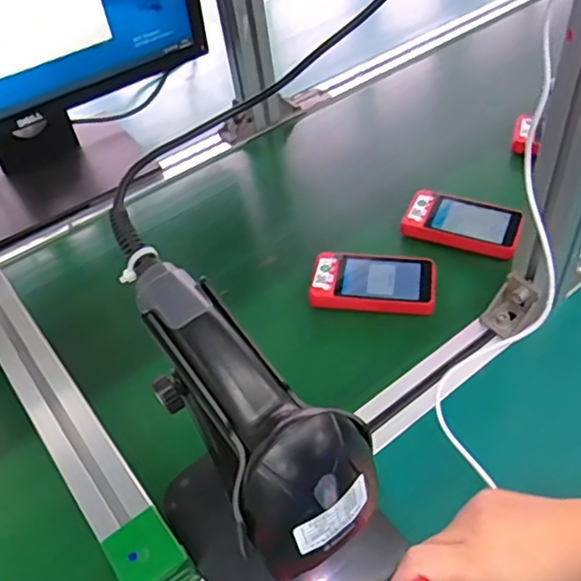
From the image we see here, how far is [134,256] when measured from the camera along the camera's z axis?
0.291 m

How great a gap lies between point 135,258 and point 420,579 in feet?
0.802

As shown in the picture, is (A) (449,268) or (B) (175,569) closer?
(B) (175,569)

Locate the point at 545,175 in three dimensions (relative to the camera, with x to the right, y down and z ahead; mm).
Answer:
(201, -90, 456)

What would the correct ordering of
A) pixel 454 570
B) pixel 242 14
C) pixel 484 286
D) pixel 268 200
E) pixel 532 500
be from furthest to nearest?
pixel 268 200, pixel 242 14, pixel 484 286, pixel 532 500, pixel 454 570

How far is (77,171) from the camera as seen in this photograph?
80.0 centimetres

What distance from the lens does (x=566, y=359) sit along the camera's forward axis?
739 mm

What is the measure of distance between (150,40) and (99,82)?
78 millimetres

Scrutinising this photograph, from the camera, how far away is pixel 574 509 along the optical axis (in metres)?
0.355

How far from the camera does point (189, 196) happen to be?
83.4cm

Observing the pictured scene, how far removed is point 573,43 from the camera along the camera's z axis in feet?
1.217

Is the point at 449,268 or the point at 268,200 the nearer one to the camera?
the point at 449,268

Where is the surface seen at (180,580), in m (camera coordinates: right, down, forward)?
(-0.071, 0.190, 0.382)

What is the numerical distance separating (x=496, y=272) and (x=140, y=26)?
0.487 meters

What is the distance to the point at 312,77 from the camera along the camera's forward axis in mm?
1351

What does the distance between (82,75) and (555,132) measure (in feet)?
1.760

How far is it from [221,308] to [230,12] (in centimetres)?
53.4

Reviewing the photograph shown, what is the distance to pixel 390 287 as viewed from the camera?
0.573m

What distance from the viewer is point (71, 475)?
0.442 meters

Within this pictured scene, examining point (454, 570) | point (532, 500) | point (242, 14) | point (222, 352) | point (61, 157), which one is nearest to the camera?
point (222, 352)

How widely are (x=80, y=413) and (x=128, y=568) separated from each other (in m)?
0.138

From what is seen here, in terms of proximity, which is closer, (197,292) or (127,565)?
(197,292)

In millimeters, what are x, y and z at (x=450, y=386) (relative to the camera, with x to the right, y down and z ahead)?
(123, 75, 442)
